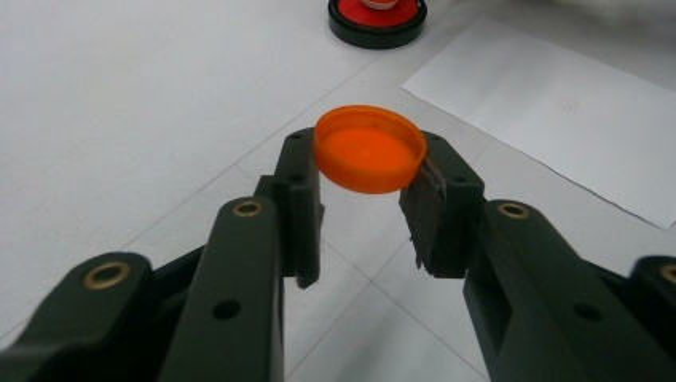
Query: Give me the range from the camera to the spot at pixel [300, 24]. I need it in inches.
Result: 9.7 in
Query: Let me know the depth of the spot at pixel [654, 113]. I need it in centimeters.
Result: 19.8 cm
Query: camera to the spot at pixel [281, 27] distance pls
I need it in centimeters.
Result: 24.5 cm
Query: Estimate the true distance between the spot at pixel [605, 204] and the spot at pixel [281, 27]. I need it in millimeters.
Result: 224 mm
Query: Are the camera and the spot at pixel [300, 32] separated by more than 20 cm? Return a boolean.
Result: True
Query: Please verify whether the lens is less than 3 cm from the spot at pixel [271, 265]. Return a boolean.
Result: False
